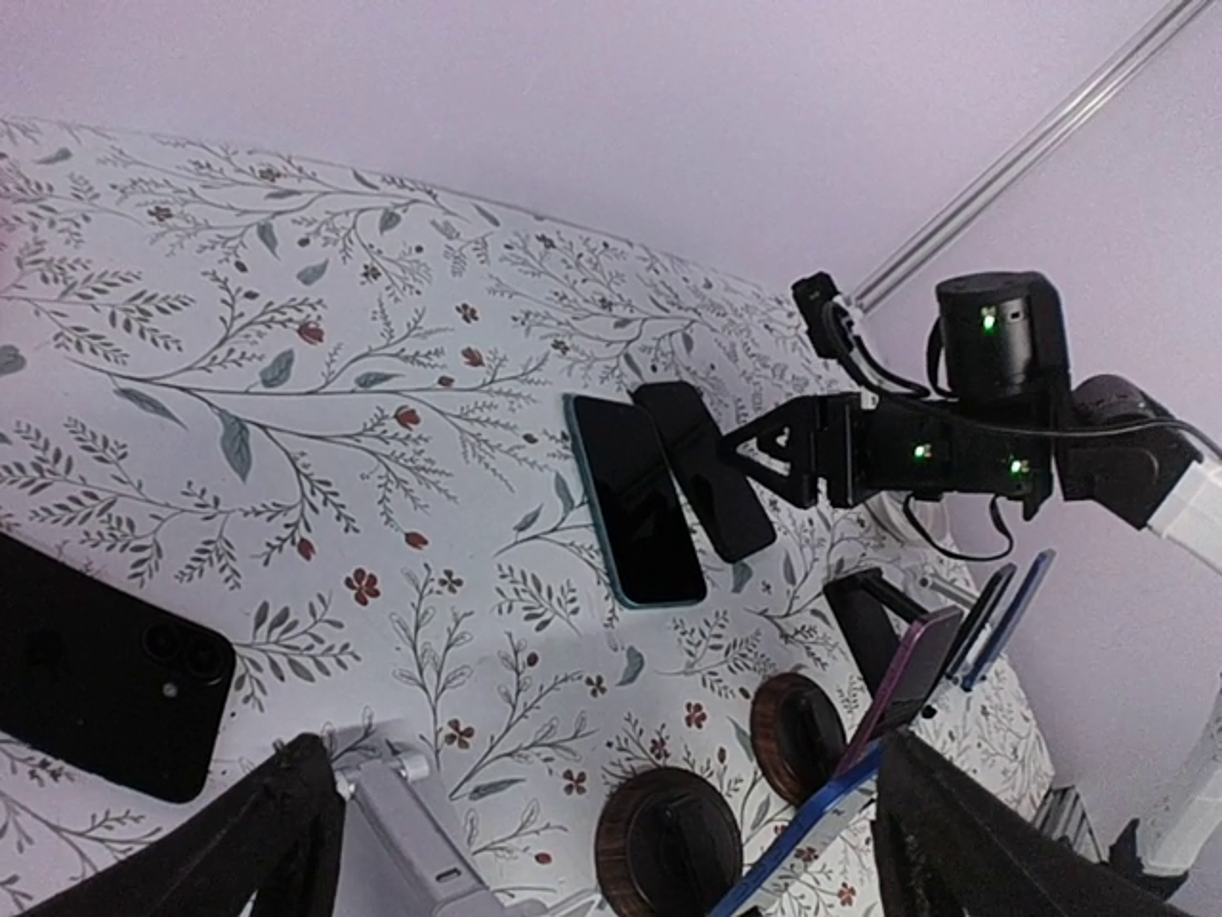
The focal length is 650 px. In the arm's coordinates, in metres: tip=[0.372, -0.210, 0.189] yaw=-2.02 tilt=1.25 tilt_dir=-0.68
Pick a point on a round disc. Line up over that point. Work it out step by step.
Round disc: pixel (638, 858)
Going straight down, the gripper lands at: (332, 842)
Error right in the image ≈ 0.141 m
Error up in the image ≈ 0.010 m (as if seen from straight overhead; perspective puts the point's pixel below the landing spot)
Image right, in the arm's axes = (cos(yaw), sin(yaw)) = (cos(-2.02), sin(-2.02)) = (-0.434, -0.901)
Image up, in the arm's axes = (-sin(yaw), cos(yaw)) = (0.901, -0.434)
Move = error right × image right + error up × image up = 0.141 × (-0.434, -0.901) + 0.010 × (0.901, -0.434) = (-0.052, -0.131) m
Target = tip + move = (0.372, -0.210) + (-0.052, -0.131) = (0.320, -0.341) m
Length of the move = √((-0.052)² + (-0.131)²) = 0.141 m
Already lined up (within 0.02 m)? 0.141 ≥ 0.02, so no
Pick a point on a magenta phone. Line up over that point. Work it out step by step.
Magenta phone: pixel (913, 669)
Going straight down, the gripper lands at: (332, 842)
Error right in the image ≈ 0.256 m
Error up in the image ≈ 0.097 m
Image right, in the arm's axes = (cos(yaw), sin(yaw)) = (cos(-2.02), sin(-2.02)) = (-0.434, -0.901)
Image up, in the arm's axes = (-sin(yaw), cos(yaw)) = (0.901, -0.434)
Move = error right × image right + error up × image up = 0.256 × (-0.434, -0.901) + 0.097 × (0.901, -0.434) = (-0.024, -0.273) m
Target = tip + move = (0.372, -0.210) + (-0.024, -0.273) = (0.348, -0.483) m
Length of the move = √((-0.024)² + (-0.273)²) = 0.274 m
Already lined up (within 0.02 m)? 0.274 ≥ 0.02, so no
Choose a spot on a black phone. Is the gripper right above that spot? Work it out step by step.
Black phone: pixel (642, 530)
Going straight down, the gripper lands at: (332, 842)
Error right in the image ≈ 0.148 m
Error up in the image ≈ 0.206 m
Image right, in the arm's axes = (cos(yaw), sin(yaw)) = (cos(-2.02), sin(-2.02)) = (-0.434, -0.901)
Image up, in the arm's axes = (-sin(yaw), cos(yaw)) = (0.901, -0.434)
Move = error right × image right + error up × image up = 0.148 × (-0.434, -0.901) + 0.206 × (0.901, -0.434) = (0.121, -0.223) m
Target = tip + move = (0.372, -0.210) + (0.121, -0.223) = (0.493, -0.433) m
Length of the move = √(0.121² + (-0.223)²) = 0.254 m
Lined up (within 0.02 m)? 0.254 ≥ 0.02, so no
